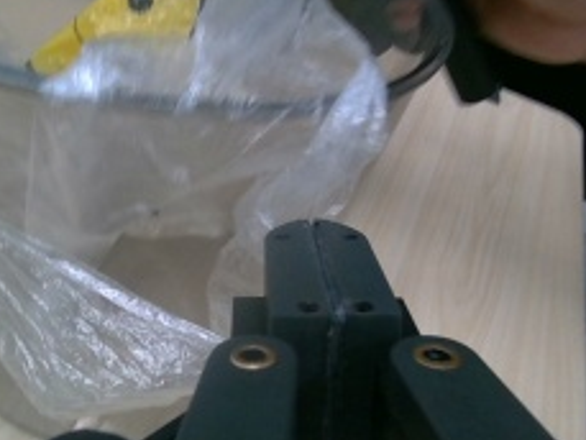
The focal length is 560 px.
A string stretched from pixel (269,379) to pixel (492,88) would measure 0.271 m.
Of pixel (413,116) and pixel (420,303), the lower depth value goes to pixel (420,303).
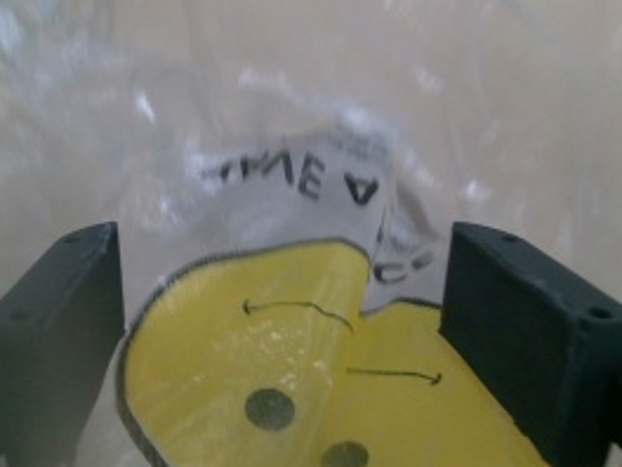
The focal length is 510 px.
A string stretched from pixel (295,86) to pixel (206,71) would measure 0.047 m.
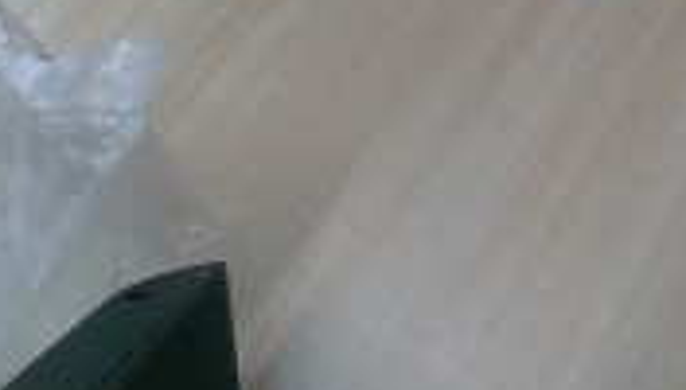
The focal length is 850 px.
A string stretched from pixel (142,263) to pixel (578,118) would measure 0.064 m.
